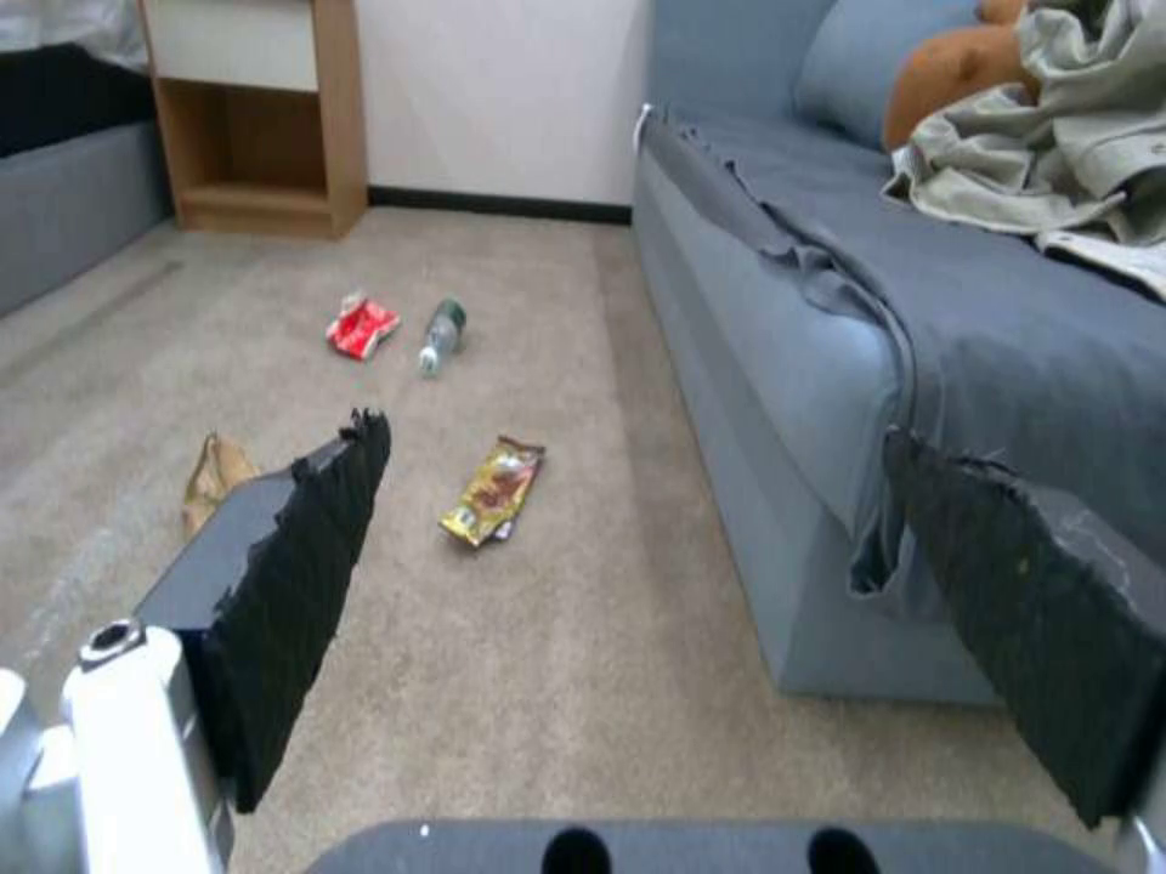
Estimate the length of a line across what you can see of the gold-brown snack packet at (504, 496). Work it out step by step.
Physical size ~ 8.1 cm
Edges: (474, 474), (521, 509)
Size in pixels = sqrt((521 - 474)**2 + (509 - 474)**2) = 59 px
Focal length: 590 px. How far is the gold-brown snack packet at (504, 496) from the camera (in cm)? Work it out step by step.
Distance from the camera = focal length * physical size / size in pixels = 590 * 8.1 / 59 = 81.0 cm
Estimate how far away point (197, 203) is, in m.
1.506
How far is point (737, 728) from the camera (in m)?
0.569
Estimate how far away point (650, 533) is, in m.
0.774
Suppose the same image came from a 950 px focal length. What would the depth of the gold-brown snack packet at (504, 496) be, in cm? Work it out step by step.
Distance from the camera = focal length * physical size / size in pixels = 950 * 8.1 / 59 = 130.4 cm
